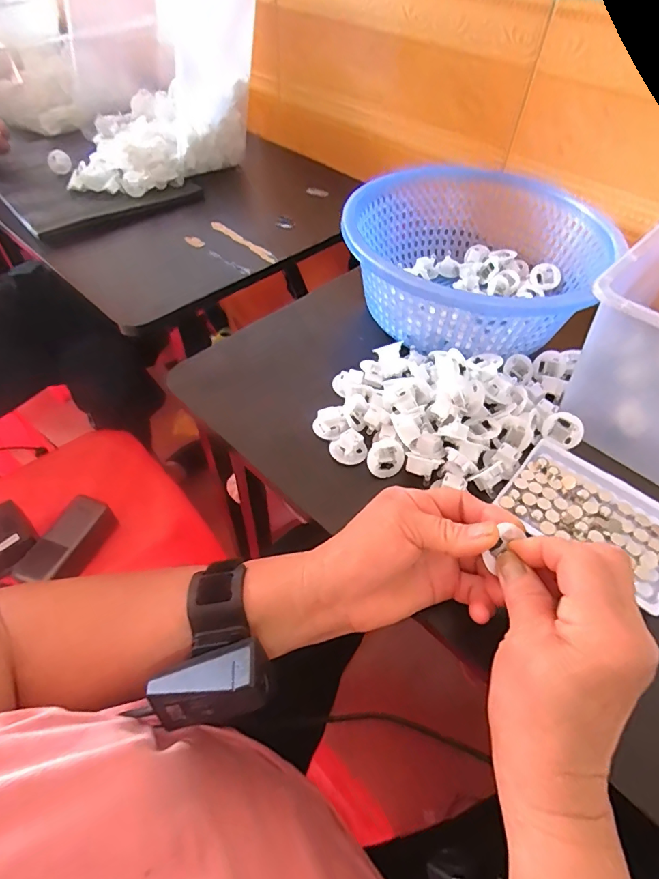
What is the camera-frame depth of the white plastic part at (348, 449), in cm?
39.6
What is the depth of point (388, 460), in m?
0.381
